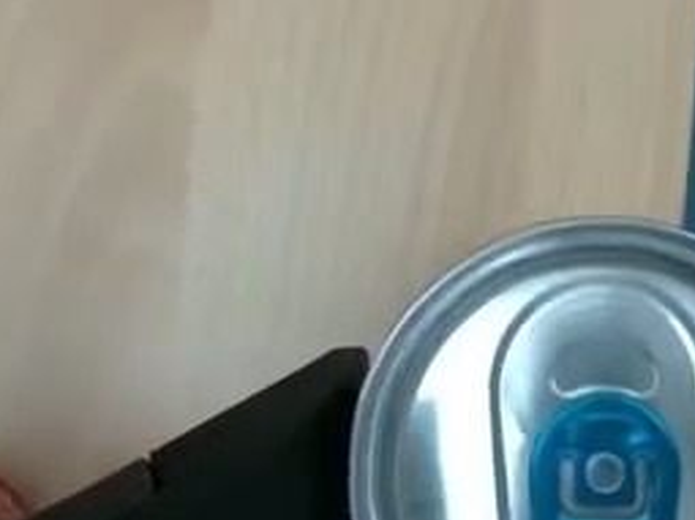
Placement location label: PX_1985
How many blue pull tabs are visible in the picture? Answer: There is one blue pull tab visible.
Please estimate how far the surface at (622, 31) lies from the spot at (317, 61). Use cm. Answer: 7.7 centimetres
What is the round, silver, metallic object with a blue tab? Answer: A beverage can
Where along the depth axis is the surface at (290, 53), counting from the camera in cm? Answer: 22.6 centimetres
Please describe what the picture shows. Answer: The picture shows the top of a silver can with a blue pull tab beside a black gripper part, above a light wood-grained surface.
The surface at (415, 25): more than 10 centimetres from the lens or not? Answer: yep
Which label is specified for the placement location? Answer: PX_1985
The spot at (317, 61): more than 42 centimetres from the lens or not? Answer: nope
